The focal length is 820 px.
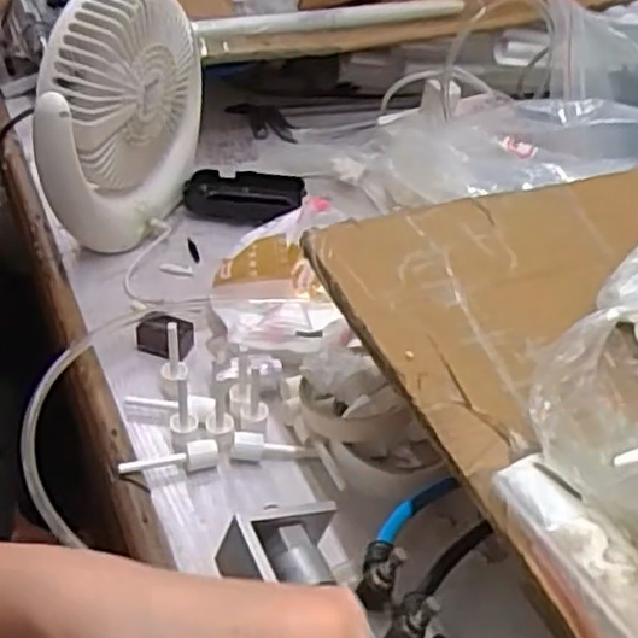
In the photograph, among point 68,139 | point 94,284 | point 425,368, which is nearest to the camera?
point 425,368

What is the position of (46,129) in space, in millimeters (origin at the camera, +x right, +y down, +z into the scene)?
(-208, -145, 618)

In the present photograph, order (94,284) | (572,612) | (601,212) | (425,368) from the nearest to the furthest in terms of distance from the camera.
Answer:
(572,612), (425,368), (601,212), (94,284)

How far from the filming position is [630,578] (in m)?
0.328

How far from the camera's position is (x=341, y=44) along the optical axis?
0.835 metres

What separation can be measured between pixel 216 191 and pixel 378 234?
30.5cm

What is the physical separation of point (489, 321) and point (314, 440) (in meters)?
0.161

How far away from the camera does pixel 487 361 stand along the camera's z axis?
0.437m

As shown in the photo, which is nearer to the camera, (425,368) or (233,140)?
(425,368)

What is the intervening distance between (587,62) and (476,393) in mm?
641

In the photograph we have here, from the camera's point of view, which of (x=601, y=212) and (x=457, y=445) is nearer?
(x=457, y=445)

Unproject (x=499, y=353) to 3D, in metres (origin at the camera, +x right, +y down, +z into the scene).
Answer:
(0.097, 0.019, 0.447)

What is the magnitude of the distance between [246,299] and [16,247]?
56.7cm

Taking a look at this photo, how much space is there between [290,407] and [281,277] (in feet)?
0.385

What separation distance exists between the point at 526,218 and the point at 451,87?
0.334 meters

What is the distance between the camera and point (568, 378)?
0.416 metres

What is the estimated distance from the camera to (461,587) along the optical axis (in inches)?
17.22

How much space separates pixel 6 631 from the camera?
0.269 m

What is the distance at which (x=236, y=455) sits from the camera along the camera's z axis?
1.830ft

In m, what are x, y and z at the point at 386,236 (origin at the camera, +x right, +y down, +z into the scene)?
(0.043, -0.052, 0.522)

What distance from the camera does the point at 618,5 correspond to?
932 millimetres

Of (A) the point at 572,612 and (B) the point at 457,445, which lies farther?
(B) the point at 457,445

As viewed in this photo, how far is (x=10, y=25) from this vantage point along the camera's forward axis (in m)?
0.918
